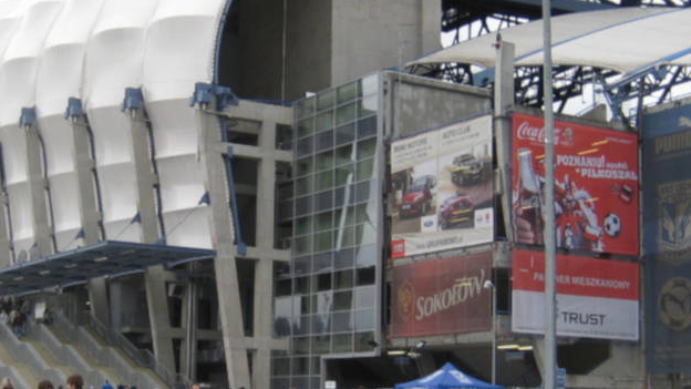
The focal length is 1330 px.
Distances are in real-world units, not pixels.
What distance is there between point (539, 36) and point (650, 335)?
1699cm

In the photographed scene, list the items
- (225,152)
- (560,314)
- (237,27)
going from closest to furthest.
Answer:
(560,314), (225,152), (237,27)

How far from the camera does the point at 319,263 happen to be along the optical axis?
182 ft

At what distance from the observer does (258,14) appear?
2602 inches

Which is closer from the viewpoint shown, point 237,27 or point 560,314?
point 560,314

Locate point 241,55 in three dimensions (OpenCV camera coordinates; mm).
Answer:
(-5248, -7013, 67264)

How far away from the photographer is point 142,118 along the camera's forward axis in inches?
2307

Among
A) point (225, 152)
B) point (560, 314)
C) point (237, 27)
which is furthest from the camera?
point (237, 27)

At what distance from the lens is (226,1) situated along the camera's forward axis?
190ft

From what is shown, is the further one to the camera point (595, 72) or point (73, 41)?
point (73, 41)

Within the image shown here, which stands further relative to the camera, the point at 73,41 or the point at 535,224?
the point at 73,41

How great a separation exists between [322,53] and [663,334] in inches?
821

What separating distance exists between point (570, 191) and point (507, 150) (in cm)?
283

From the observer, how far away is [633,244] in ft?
165

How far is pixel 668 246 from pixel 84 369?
74.2ft

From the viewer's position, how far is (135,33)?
198 feet

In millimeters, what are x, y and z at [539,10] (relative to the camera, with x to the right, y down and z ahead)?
(11626, -11003, 80228)

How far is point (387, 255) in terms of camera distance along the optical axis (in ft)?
173

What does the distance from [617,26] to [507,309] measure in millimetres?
15768

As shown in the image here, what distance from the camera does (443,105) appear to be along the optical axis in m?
54.9

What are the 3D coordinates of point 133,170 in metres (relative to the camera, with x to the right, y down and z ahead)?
(-9.72, -1.12, 60.60)

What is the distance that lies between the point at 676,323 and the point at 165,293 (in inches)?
897

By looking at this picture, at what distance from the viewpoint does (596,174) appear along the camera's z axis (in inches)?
1965
